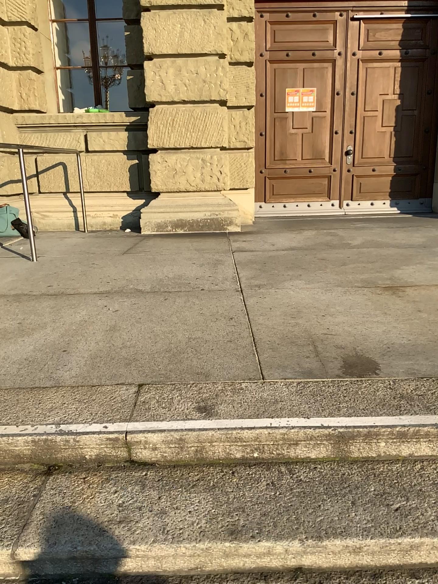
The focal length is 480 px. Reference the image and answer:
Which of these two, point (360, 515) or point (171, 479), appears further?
point (171, 479)

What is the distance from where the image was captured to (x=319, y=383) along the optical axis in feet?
5.95

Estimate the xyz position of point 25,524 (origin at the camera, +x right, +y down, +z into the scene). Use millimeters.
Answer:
(-529, 655, 1325)

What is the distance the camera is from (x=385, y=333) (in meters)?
2.31

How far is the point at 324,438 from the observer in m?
1.57

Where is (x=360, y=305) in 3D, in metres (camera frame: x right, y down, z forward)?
(0.81, 0.11, 2.74)

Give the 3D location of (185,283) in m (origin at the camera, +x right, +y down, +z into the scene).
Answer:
(-0.23, -0.02, 3.34)

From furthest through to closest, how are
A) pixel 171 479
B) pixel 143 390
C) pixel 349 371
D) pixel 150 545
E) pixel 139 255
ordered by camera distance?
1. pixel 139 255
2. pixel 349 371
3. pixel 143 390
4. pixel 171 479
5. pixel 150 545

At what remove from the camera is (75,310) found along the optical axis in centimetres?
278

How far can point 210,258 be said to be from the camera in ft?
13.6

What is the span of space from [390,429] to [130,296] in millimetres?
1884

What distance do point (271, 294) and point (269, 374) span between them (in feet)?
3.80

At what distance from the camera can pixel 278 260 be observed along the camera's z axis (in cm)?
400

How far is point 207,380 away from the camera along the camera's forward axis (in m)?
1.86

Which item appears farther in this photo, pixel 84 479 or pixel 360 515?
pixel 84 479

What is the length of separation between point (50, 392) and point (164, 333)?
708mm

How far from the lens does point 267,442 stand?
5.15ft

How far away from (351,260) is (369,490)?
2.66 m

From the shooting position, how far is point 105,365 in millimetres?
2018

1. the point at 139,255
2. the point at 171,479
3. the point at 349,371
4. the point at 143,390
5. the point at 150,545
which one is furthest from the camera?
the point at 139,255

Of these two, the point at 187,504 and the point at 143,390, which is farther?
the point at 143,390

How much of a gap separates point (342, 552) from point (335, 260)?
2.82 metres

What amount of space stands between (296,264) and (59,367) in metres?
2.27
